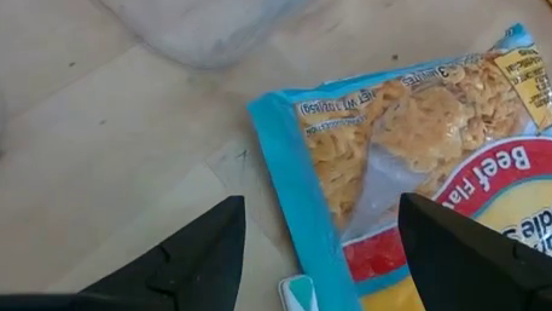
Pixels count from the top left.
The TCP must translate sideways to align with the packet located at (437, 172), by 46 mm right.
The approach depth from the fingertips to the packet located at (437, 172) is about 32 mm.
